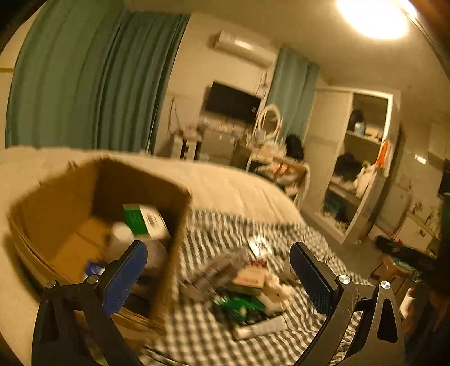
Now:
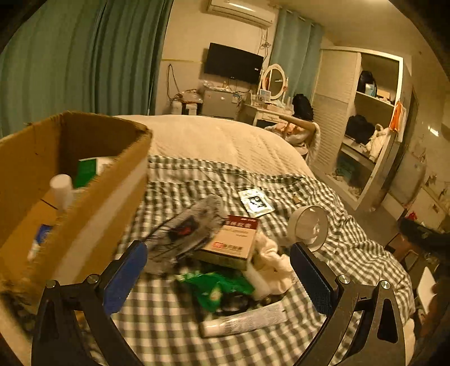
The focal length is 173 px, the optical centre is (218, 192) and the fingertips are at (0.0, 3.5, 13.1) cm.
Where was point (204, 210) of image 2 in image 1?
[231, 255]
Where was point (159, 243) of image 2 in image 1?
[199, 278]
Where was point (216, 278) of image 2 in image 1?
[241, 301]
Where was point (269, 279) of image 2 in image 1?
[274, 301]
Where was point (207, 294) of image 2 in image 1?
[237, 311]
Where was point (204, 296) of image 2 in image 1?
[235, 312]
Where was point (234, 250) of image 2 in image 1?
[253, 282]
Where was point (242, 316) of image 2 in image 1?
[259, 324]
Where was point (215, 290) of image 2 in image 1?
[242, 308]
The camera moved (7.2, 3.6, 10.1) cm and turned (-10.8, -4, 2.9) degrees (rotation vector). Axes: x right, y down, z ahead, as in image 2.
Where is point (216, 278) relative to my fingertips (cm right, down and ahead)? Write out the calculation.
Same point in image 1: (241, 301)
Lens distortion: too large to triangulate
Depth ≈ 18.6 cm
Right of the camera ≈ -0.2 cm
Down from the camera ≈ 10.0 cm
From the fingertips = (right, down, depth) - fingertips = (-0.2, 10.0, 18.6) - (0.0, 3.5, 13.1) = (-0.2, 6.5, 5.5) cm
Between the fingers? no
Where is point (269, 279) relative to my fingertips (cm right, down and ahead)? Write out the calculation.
Same point in image 1: (274, 301)
Lens distortion: too large to triangulate
Depth ≈ 20.1 cm
Right of the camera ≈ 6.8 cm
Down from the camera ≈ 11.5 cm
From the fingertips = (right, down, depth) - fingertips = (6.8, 11.5, 20.1) - (0.0, 3.5, 13.1) = (6.8, 8.0, 7.0) cm
Between the fingers? no
